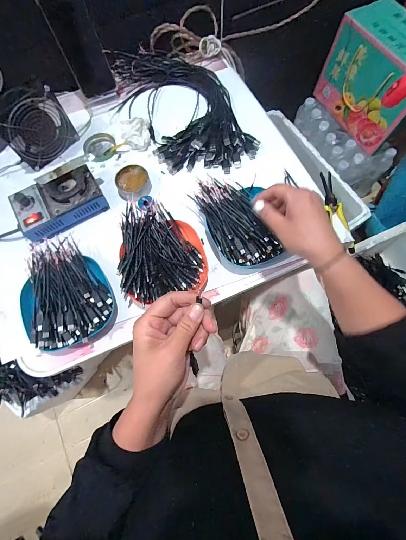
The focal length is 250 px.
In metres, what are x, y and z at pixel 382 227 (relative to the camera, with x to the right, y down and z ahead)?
(0.555, -0.131, 0.789)

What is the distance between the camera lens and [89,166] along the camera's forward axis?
51.5cm

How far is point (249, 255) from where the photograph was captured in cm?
39.4

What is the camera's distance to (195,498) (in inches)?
16.34

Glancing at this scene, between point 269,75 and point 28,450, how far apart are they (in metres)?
1.726

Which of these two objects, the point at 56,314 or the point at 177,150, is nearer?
the point at 56,314

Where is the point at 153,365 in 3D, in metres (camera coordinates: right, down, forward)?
(-0.049, 0.095, 0.251)

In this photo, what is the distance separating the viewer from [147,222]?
42.3 centimetres

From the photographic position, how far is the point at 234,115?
538mm

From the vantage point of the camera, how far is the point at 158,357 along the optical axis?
251mm

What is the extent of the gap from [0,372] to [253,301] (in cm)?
65.8

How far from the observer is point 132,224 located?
41.9cm

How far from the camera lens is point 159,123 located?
0.545 m

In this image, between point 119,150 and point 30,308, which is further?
point 119,150

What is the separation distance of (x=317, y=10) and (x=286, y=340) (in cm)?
94.8

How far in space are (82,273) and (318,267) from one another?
344 mm

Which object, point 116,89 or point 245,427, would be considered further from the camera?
point 116,89

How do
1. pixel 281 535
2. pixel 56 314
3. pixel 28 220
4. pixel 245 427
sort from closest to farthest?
pixel 281 535 < pixel 245 427 < pixel 56 314 < pixel 28 220

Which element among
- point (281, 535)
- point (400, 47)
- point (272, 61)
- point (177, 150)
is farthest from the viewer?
point (272, 61)

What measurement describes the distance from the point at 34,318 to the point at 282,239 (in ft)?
1.225

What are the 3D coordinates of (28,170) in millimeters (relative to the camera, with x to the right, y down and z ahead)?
(-361, -206, 527)

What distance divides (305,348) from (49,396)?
677mm

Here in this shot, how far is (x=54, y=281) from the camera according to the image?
15.52 inches
